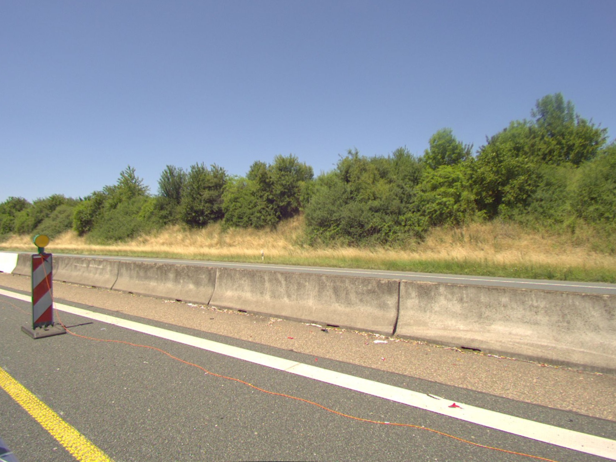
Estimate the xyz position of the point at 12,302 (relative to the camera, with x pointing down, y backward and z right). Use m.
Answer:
(1.57, -8.16, -6.65)

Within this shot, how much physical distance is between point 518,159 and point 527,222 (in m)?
4.17

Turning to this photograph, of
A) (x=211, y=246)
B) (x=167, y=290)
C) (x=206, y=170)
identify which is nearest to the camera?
(x=167, y=290)

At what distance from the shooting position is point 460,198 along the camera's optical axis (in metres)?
28.1

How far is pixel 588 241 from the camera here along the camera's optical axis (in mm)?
22625

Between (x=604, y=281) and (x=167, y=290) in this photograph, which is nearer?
(x=167, y=290)

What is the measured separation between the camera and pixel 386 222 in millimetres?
28909

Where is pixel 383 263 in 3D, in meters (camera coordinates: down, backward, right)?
(1.91, -23.69, 4.50)

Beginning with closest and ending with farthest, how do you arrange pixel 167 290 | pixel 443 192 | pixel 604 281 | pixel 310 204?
pixel 167 290, pixel 604 281, pixel 443 192, pixel 310 204

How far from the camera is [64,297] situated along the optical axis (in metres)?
8.94

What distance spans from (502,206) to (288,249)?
16.1 meters

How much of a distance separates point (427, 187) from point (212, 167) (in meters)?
26.0

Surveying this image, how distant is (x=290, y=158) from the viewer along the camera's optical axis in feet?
134

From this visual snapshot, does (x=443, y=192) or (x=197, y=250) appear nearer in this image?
(x=443, y=192)

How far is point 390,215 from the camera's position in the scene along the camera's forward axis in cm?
2971

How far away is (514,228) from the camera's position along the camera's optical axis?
83.7ft

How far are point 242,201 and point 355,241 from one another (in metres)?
16.4

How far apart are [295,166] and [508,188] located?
66.1 ft

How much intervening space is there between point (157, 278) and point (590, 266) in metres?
19.3

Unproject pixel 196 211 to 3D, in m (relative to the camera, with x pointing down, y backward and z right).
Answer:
(-2.23, -43.91, -13.08)

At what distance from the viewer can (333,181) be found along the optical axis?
113ft

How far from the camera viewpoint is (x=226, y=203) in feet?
140

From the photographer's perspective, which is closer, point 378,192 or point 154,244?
point 378,192
